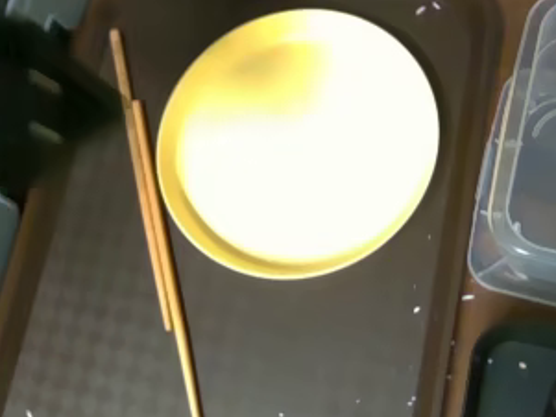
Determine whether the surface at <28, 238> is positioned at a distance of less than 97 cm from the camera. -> Yes
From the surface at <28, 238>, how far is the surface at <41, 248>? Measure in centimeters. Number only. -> 1.4
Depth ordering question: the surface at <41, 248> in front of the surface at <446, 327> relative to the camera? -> No
